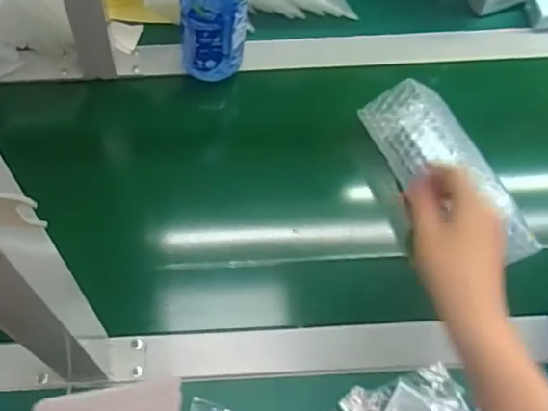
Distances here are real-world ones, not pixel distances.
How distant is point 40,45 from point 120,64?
9.4 cm

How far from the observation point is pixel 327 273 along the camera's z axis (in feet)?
5.83

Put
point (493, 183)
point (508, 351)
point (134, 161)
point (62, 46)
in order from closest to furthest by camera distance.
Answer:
point (508, 351) < point (493, 183) < point (62, 46) < point (134, 161)

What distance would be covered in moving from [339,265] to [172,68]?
1.17 m

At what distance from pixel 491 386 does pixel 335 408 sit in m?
0.17

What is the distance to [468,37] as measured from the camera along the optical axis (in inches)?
29.37

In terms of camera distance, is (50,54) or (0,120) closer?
(50,54)

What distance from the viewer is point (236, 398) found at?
1.654 feet

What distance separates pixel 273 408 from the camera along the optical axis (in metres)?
0.51

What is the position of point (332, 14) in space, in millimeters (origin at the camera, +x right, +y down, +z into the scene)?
(65, -225, 688)

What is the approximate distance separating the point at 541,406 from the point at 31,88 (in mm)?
634

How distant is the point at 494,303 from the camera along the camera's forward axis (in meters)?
0.39

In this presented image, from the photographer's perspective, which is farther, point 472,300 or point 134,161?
point 134,161

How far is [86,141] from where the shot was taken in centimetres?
80.1

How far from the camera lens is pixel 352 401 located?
516 mm

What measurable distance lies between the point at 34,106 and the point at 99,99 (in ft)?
0.29

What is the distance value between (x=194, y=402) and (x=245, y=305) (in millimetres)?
1293

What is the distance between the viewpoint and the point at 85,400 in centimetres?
25.8

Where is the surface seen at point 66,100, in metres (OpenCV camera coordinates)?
(-0.275, -0.139, 0.722)

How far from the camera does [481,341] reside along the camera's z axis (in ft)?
1.25

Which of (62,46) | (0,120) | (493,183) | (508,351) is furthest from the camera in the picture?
(0,120)

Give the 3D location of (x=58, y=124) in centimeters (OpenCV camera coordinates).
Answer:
(-30.2, -11.3, 75.9)

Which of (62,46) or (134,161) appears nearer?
(62,46)
